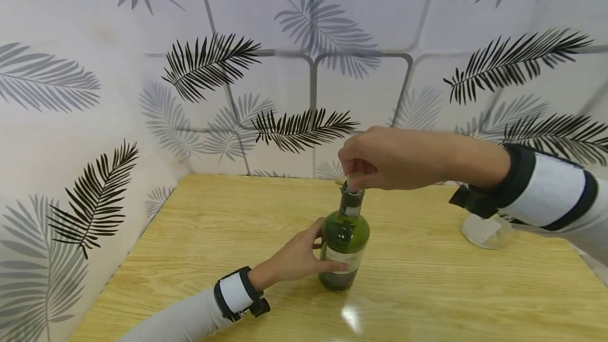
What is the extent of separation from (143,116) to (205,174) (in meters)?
0.253

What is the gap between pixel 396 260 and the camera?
20.89 inches

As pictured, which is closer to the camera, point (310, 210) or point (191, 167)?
point (310, 210)

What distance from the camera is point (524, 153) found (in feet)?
0.611

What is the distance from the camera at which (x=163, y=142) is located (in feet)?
2.150

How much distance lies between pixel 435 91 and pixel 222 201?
0.601 metres

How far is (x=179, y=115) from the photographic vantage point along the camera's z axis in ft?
2.012

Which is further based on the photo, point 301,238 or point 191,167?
point 191,167

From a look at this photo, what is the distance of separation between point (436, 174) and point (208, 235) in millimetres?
546

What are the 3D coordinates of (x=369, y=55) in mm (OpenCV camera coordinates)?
(129, -246, 471)

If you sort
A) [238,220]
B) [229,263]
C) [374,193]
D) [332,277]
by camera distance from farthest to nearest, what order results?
[374,193], [238,220], [229,263], [332,277]

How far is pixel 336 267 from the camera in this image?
0.385 meters

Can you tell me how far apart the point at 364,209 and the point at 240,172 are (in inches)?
15.42

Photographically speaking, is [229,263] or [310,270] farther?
[229,263]

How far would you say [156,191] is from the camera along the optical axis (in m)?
0.659

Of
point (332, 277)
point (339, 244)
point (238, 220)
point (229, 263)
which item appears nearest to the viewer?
point (339, 244)

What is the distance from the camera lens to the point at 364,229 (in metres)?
0.371

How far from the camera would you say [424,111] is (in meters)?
0.547

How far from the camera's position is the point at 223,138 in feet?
2.150

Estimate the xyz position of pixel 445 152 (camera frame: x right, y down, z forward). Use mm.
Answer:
(119, -18, 205)

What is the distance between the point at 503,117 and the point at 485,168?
488mm

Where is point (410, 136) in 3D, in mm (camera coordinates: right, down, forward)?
(98, -35, 223)

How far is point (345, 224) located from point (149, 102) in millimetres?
546
